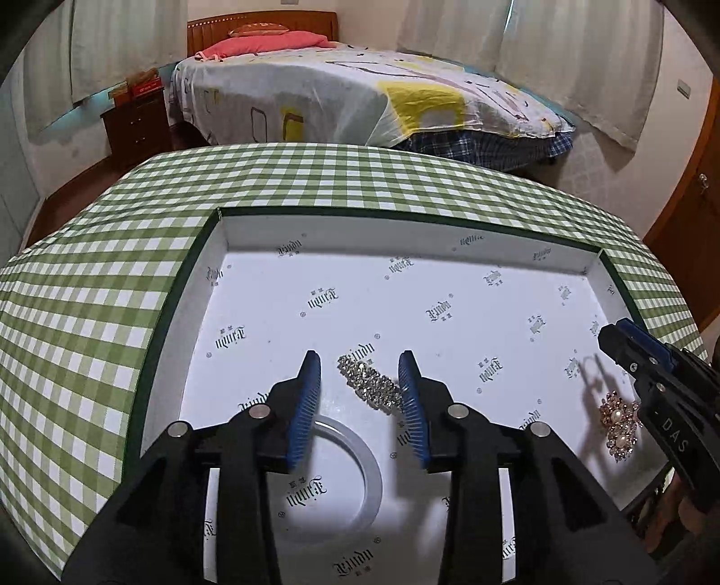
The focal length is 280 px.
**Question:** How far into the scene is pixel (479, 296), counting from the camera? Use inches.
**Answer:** 7.0 in

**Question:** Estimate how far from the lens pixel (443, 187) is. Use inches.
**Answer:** 11.8 in

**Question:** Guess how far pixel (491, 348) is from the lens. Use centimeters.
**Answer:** 15.4 cm

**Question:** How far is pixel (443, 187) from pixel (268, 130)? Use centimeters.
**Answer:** 49.7 cm

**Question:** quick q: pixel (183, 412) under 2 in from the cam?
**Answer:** nope

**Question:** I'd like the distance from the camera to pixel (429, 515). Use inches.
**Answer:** 3.7 in

